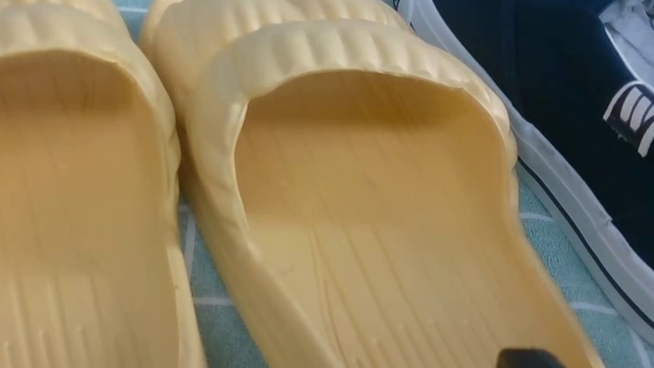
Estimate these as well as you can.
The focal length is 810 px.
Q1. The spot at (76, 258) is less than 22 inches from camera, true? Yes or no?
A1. Yes.

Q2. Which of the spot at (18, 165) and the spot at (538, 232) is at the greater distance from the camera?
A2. spot at (538, 232)

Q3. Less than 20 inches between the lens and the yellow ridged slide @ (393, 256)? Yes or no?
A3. Yes.

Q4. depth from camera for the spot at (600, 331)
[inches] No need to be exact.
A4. 12

